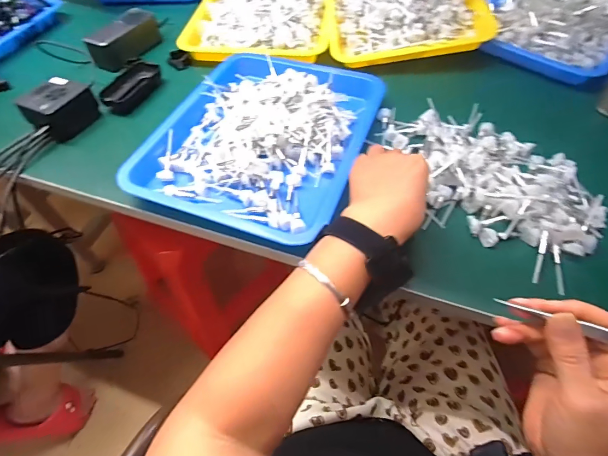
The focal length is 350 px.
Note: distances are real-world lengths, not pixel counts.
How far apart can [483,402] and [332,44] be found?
0.593 metres

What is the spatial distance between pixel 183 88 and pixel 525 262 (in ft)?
1.866

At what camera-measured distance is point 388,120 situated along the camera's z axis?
0.507 metres

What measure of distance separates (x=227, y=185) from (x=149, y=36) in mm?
429

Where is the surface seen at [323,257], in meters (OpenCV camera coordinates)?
(0.016, 0.024, 0.291)

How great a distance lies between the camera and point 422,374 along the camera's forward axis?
21.17 inches

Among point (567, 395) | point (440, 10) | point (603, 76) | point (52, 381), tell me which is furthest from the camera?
point (52, 381)

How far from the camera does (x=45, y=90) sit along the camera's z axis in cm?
48.9

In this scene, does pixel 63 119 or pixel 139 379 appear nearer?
pixel 63 119

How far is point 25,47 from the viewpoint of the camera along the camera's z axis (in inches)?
26.66

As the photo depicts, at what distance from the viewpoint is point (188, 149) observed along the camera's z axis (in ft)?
1.521

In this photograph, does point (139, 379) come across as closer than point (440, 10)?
No

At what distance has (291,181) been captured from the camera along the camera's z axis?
430 millimetres

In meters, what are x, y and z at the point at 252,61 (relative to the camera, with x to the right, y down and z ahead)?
(-0.082, -0.262, 0.549)

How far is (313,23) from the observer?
650mm

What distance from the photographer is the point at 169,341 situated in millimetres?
1078

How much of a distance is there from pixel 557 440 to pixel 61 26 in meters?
1.028

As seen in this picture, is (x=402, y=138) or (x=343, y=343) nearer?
(x=402, y=138)

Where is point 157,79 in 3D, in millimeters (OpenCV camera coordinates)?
(-246, -249, 575)

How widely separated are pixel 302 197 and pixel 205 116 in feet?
0.681

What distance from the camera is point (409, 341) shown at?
0.615 meters

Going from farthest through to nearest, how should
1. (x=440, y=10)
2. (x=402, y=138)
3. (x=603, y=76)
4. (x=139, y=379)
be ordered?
(x=139, y=379) → (x=440, y=10) → (x=603, y=76) → (x=402, y=138)

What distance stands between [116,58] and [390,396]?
2.415ft
